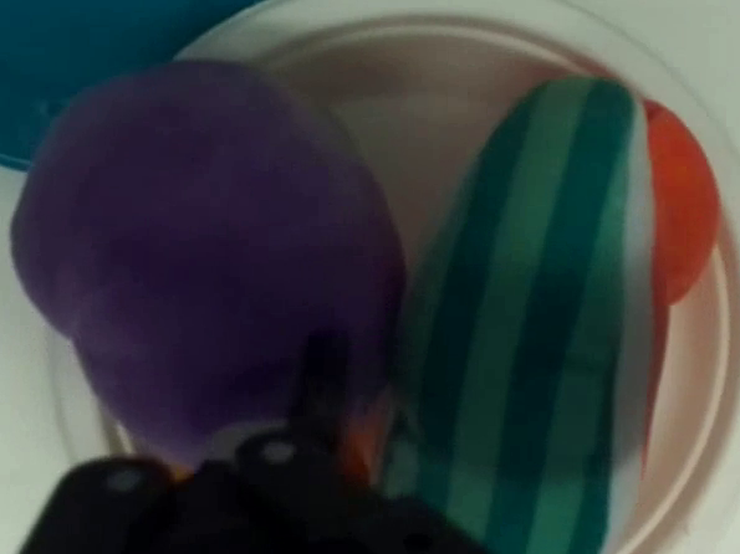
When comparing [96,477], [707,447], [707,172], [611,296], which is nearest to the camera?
[96,477]

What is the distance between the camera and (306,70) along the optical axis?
219 mm

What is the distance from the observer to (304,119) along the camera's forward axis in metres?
0.180

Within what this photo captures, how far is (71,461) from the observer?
23.7cm

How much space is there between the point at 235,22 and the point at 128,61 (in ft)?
0.089

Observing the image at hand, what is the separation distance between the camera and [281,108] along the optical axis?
17.7 cm

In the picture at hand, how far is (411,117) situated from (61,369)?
108 mm

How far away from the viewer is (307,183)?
0.167 metres

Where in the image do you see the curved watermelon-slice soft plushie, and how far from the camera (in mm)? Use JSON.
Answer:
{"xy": [526, 332], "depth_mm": 155}

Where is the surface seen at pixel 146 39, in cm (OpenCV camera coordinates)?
(-5.3, -5.6, 21.6)

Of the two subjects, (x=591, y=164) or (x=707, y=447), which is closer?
(x=591, y=164)

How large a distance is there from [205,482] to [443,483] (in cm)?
5.2

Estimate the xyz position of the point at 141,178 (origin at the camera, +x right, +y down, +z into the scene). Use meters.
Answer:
(-0.040, -0.018, 0.162)

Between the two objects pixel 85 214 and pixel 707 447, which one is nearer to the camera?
pixel 85 214

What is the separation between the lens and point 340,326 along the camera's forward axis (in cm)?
16.1

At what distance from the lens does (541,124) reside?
0.553ft

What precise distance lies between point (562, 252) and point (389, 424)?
0.044m

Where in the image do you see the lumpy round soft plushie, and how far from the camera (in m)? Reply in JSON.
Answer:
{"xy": [203, 231], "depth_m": 0.158}

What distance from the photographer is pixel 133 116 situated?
0.555ft
